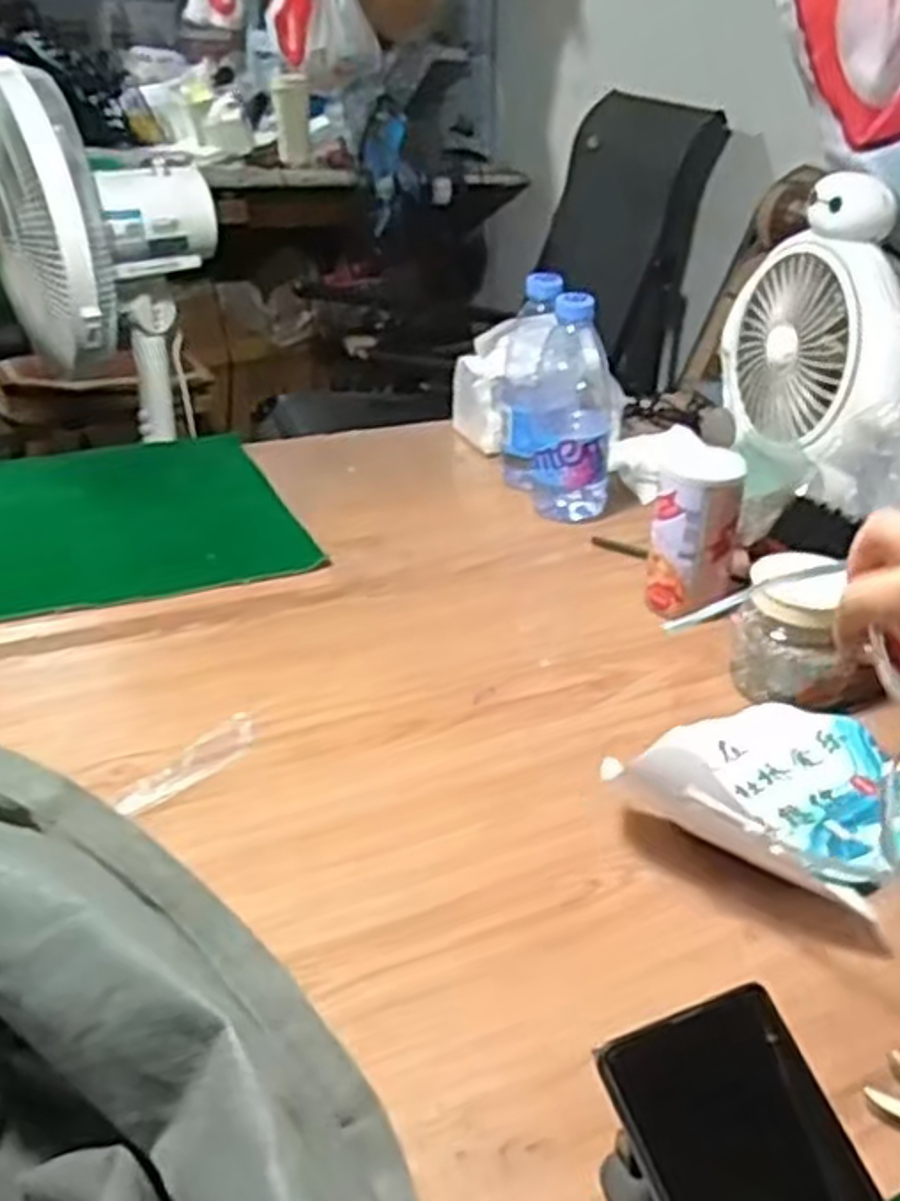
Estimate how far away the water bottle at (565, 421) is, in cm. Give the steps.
Edges: (571, 291), (571, 523)
Physical size ≈ 20.2 cm
Size in pixels = 523 − 291 = 232 px
Focal length ≈ 1080 px
Distance = focal length × physical size ÷ size in pixels = 1080 × 20.2 ÷ 232 = 94.0 cm
